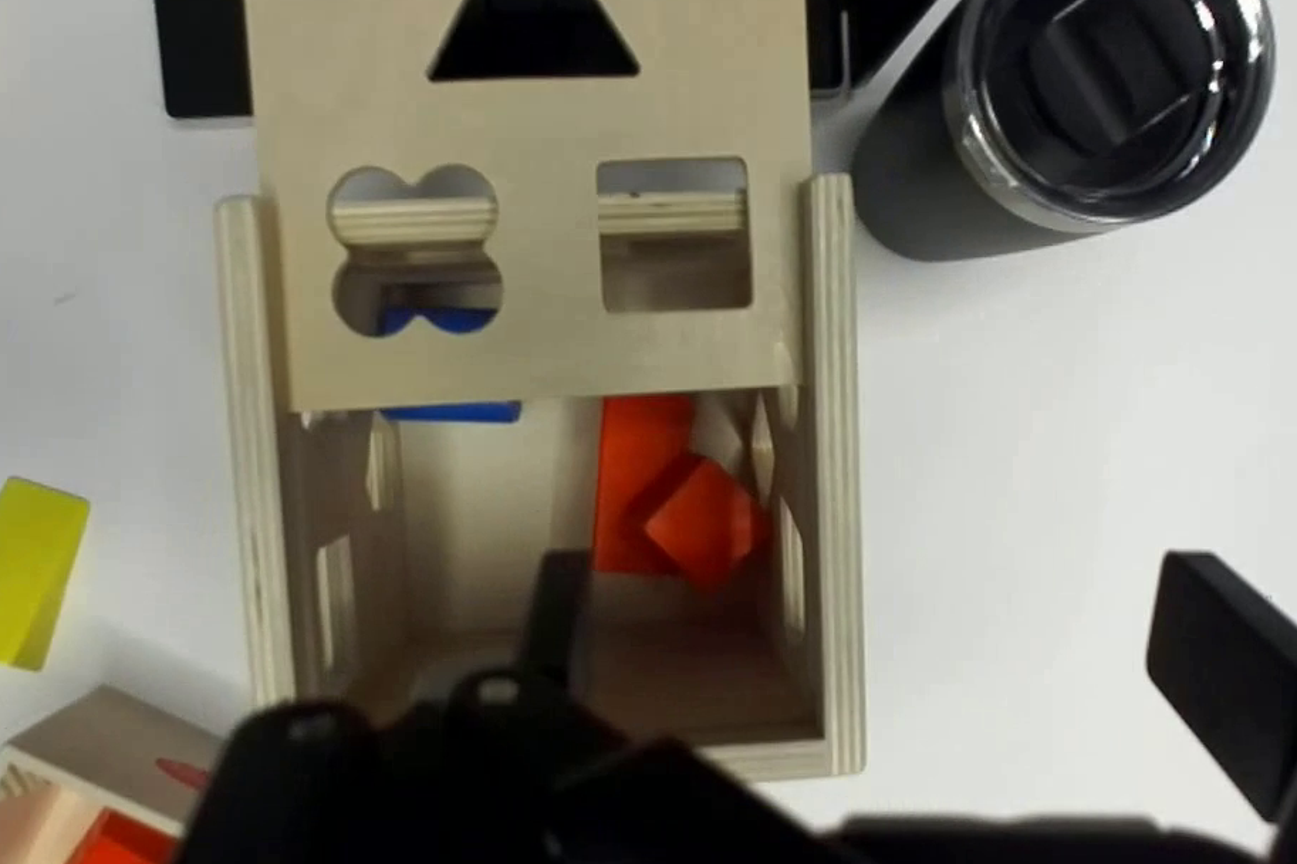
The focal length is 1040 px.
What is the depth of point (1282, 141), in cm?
38.3
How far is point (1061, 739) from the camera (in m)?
0.40
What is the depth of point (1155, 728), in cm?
40.3
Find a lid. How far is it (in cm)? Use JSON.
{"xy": [1111, 71], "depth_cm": 23.6}
